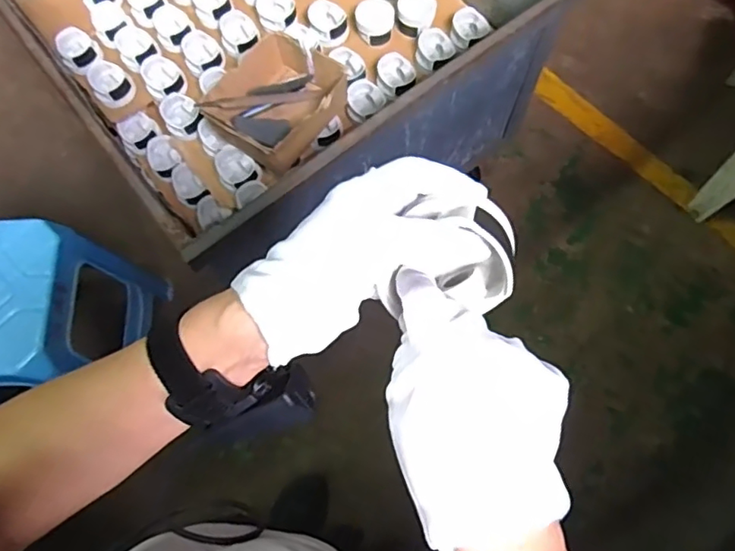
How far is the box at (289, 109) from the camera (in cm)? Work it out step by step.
Edge pixels: (320, 52), (236, 147)
True span ≈ 23.1 cm
Span in the image = √((320 − 236)² + (147 − 52)²) = 127 px
Focal length ≈ 570 px
Distance = focal length × true span ÷ span in the image = 570 × 23.1 ÷ 127 = 103.7 cm
